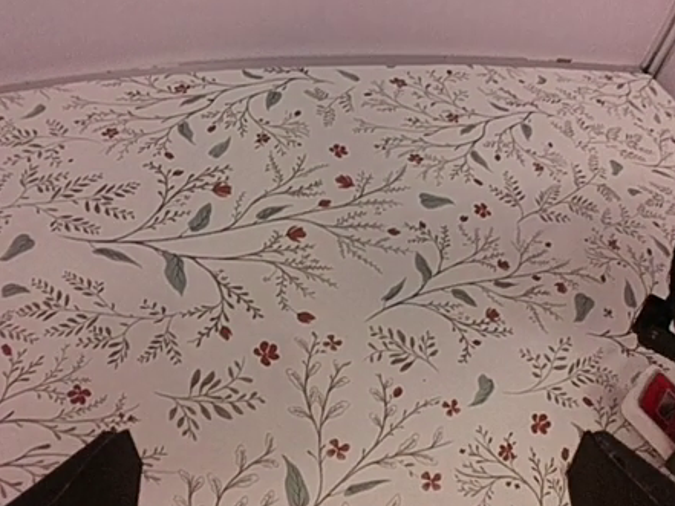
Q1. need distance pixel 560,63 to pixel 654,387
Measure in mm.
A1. 541 millimeters

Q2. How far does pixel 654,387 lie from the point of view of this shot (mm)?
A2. 347 millimeters

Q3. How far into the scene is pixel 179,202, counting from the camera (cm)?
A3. 40.6 centimeters

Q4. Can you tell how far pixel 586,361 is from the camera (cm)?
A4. 37.6 centimeters

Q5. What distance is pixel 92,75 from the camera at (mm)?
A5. 505 millimeters

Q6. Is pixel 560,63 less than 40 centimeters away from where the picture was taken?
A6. no

